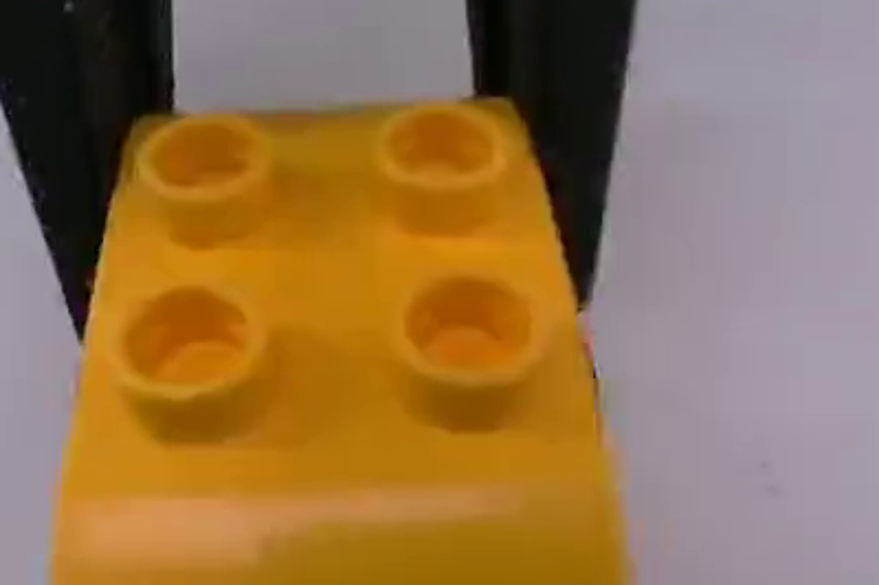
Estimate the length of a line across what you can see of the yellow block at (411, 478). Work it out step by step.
Actual span ≈ 3.3 cm
Edges: (62, 494), (607, 470)
Span in the image = √((607 - 62)² + (494 - 470)²) = 546 px
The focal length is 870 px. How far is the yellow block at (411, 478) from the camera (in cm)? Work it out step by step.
Depth = focal length × actual span / span in the image = 870 × 3.3 / 546 = 5.3 cm
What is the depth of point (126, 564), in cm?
5.1
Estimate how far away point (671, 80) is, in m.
0.172
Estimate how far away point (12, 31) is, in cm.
6.1
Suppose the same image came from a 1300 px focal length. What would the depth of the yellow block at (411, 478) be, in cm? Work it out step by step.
Depth = focal length × actual span / span in the image = 1300 × 3.3 / 546 = 7.9 cm
